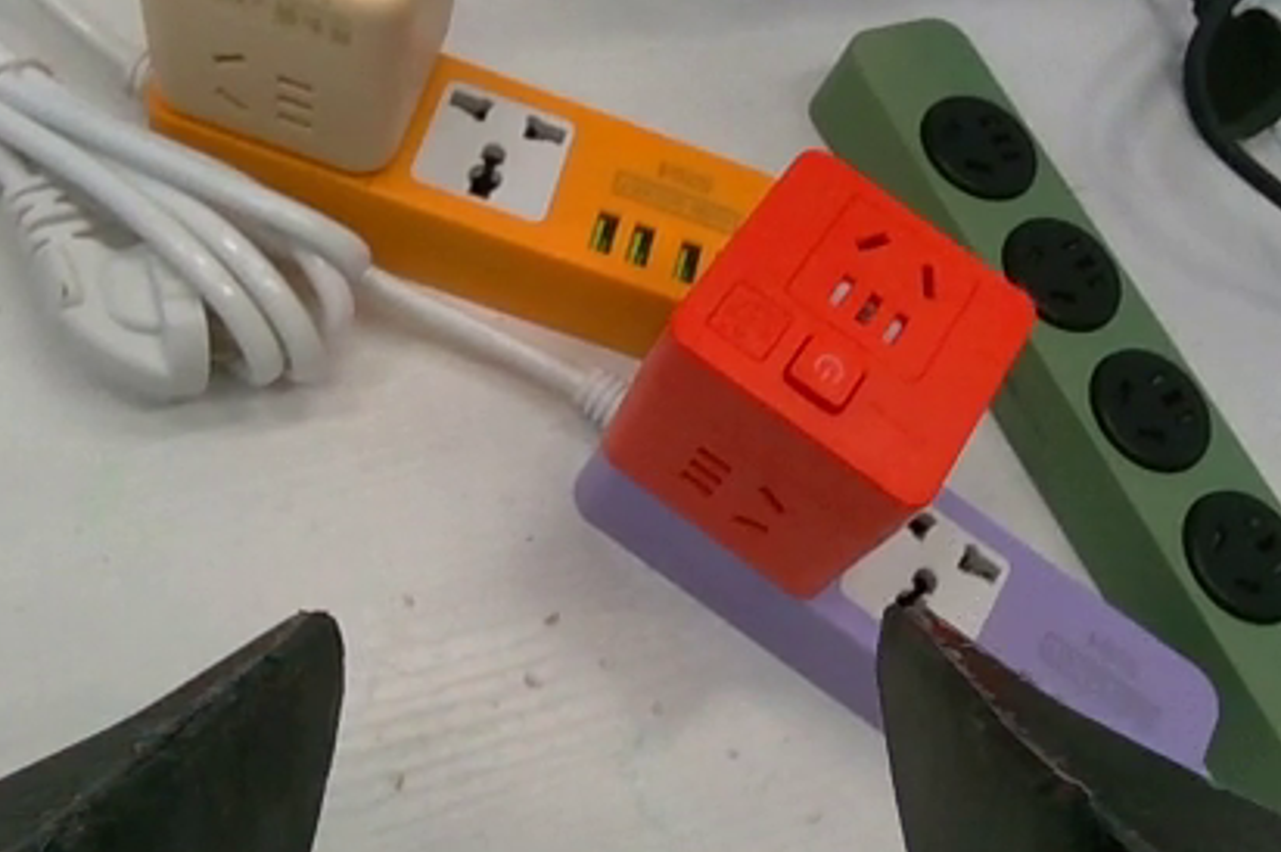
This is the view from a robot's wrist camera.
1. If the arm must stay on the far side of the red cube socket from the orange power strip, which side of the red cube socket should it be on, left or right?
Right.
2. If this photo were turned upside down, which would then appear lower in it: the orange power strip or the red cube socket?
The orange power strip.
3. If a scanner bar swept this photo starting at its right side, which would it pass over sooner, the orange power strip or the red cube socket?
The red cube socket.
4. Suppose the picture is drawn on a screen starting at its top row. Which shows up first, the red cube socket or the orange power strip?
The orange power strip.
